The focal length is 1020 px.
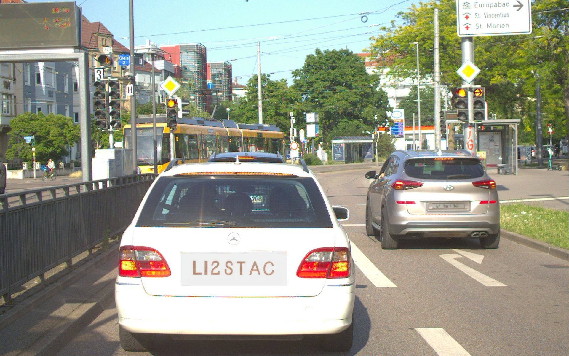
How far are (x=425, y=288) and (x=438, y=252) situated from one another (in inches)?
168

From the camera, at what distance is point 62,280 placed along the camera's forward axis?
34.8 feet

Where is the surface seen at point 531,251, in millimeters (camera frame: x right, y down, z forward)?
(3994, 1227, 16312)

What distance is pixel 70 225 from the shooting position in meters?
11.5

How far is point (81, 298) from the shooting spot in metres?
9.98

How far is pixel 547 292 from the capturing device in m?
11.5

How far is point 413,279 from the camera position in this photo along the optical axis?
12.9 meters

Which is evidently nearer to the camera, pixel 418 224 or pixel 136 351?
pixel 136 351

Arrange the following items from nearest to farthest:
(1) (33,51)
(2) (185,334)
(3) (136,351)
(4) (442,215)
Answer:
(2) (185,334) → (3) (136,351) → (1) (33,51) → (4) (442,215)

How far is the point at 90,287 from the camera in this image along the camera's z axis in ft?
35.7

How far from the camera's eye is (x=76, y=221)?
11808 mm

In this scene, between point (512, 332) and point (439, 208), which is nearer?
point (512, 332)

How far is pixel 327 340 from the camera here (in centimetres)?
682

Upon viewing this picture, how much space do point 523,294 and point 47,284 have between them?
17.1ft

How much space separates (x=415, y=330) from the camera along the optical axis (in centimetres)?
893

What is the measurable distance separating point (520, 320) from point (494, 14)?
15.7 metres

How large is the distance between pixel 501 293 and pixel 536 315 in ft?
5.23

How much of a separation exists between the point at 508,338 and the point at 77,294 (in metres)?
4.31

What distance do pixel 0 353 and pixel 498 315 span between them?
4.89 metres

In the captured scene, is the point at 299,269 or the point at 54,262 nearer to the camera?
the point at 299,269

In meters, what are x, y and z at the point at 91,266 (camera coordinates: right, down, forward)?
(-2.29, 1.09, 12.13)

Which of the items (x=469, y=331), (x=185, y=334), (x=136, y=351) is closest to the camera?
(x=185, y=334)

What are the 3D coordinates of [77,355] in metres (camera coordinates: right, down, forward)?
(-1.58, 1.39, 7.84)
